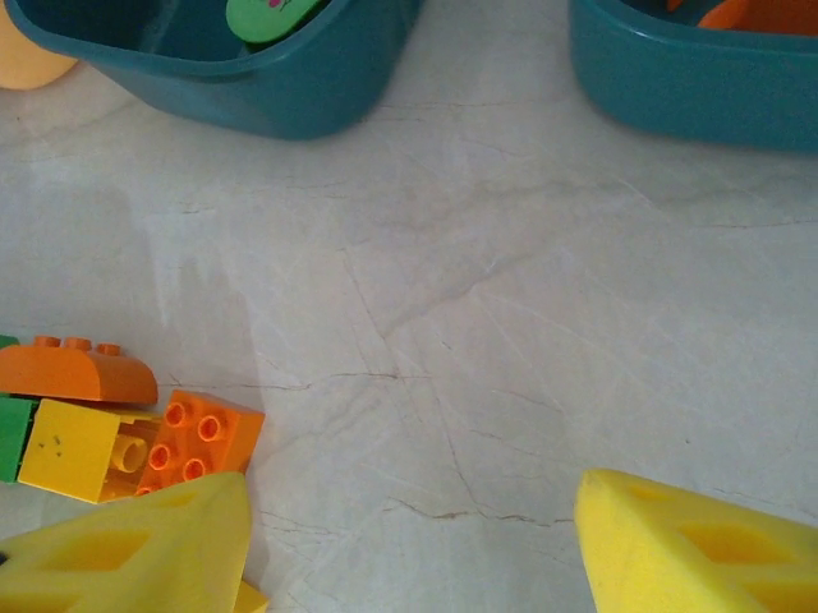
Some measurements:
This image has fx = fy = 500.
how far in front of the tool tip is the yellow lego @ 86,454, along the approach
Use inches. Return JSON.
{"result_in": 2.8}
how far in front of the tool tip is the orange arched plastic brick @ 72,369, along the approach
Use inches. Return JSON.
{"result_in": 3.7}
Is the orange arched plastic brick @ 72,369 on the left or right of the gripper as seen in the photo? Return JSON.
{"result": "left"}
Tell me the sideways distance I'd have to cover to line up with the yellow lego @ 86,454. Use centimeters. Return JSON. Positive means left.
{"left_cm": 11.8}
